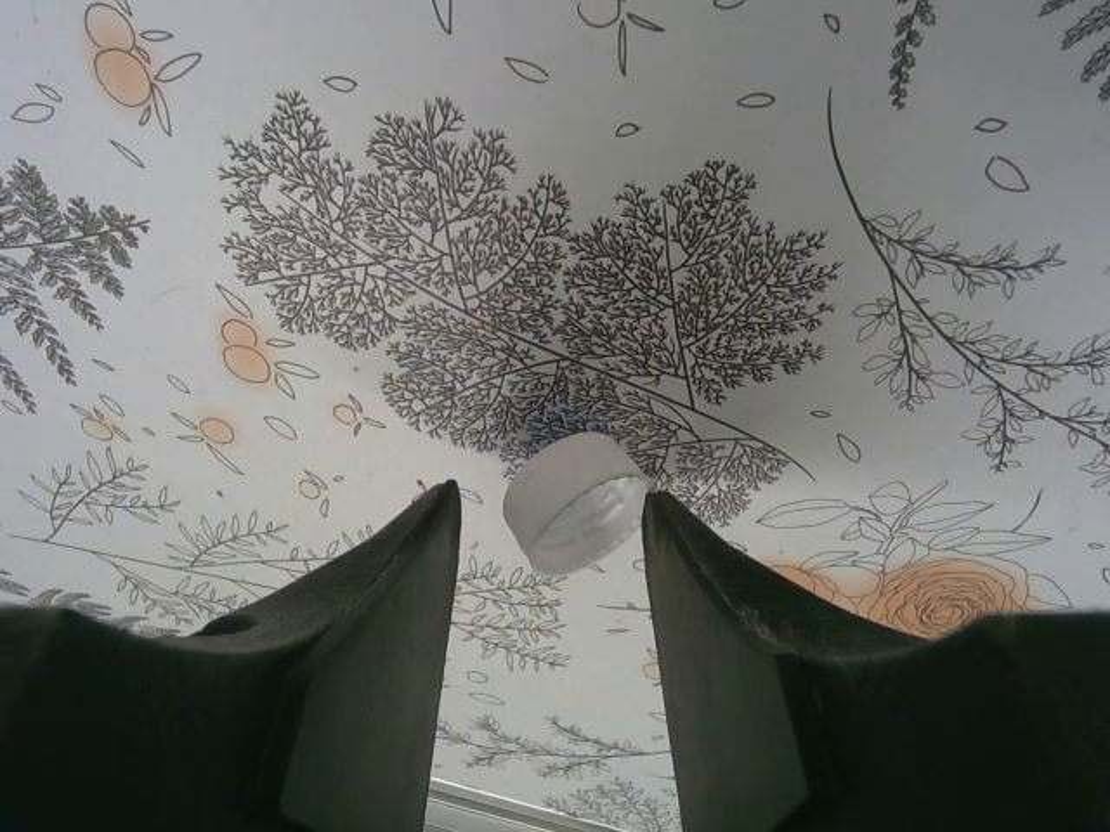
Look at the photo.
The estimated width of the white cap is 1.2 inches.
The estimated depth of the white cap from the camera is 5.4 inches.
